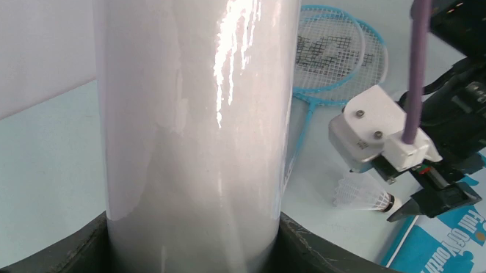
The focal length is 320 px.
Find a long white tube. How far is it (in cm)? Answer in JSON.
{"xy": [197, 54], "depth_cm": 7.7}
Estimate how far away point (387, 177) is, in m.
0.212
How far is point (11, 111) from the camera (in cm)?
55.4
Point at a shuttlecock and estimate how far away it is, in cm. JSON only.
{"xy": [361, 195], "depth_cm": 44.1}
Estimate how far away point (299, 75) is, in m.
0.554
